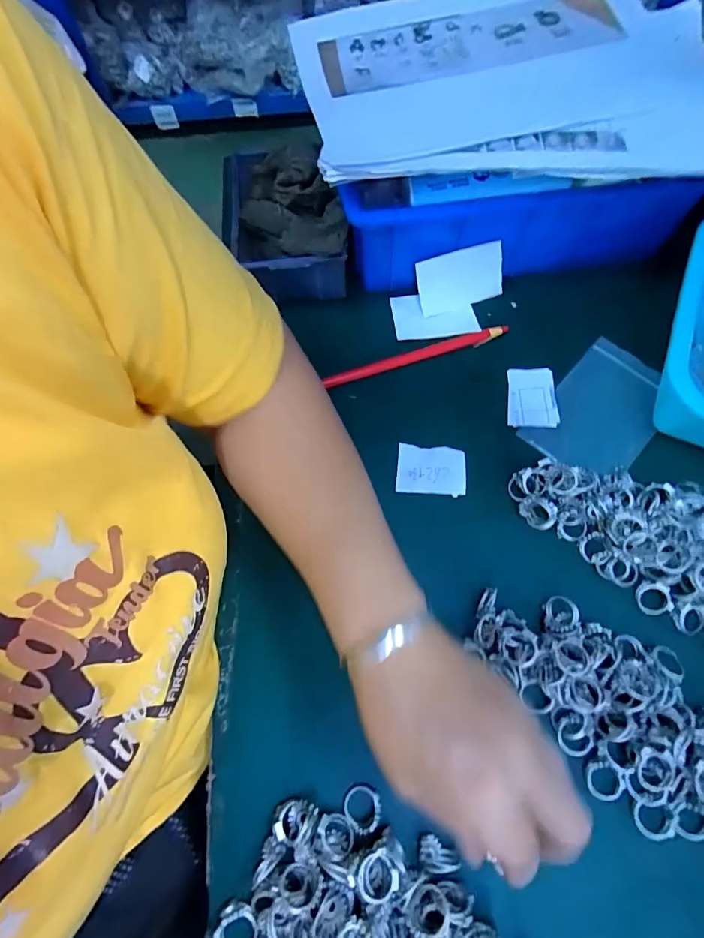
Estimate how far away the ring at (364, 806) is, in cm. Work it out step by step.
Edges: (363, 784), (363, 835)
True span ~ 3.0 cm
Span in pixels = 835 - 784 = 51 px
Focal length ~ 440 px
Depth = focal length * true span / span in pixels = 440 * 3.0 / 51 = 25.9 cm
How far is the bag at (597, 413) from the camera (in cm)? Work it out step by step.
Edges: (636, 357), (556, 462)
True span ~ 10.6 cm
Span in pixels = sqrt((636 - 556)**2 + (462 - 357)**2) = 132 px
Depth = focal length * true span / span in pixels = 440 * 10.6 / 132 = 35.3 cm
